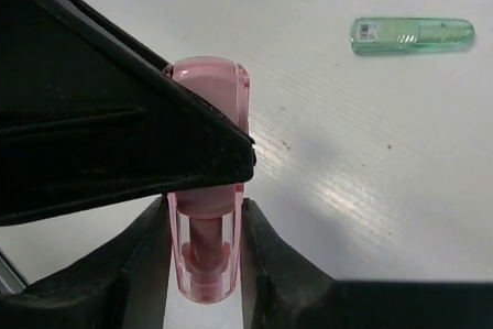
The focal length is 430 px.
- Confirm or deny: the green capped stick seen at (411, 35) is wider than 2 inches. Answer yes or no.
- No.
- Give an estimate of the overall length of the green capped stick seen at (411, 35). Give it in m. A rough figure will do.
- 0.09 metres.
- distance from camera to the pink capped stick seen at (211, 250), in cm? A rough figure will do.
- 15 centimetres.
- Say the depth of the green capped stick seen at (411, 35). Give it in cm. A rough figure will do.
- 32 centimetres.
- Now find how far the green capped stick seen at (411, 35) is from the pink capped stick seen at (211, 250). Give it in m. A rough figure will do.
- 0.25 metres.
